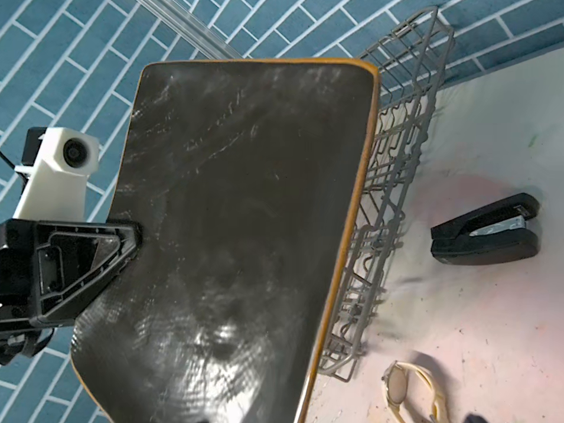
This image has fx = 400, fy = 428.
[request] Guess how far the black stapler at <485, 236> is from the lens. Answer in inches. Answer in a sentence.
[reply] The black stapler at <485, 236> appears at a camera distance of 14.3 in.
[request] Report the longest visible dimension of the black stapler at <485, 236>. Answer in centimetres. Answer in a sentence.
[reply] The length of the black stapler at <485, 236> is about 9.0 cm.
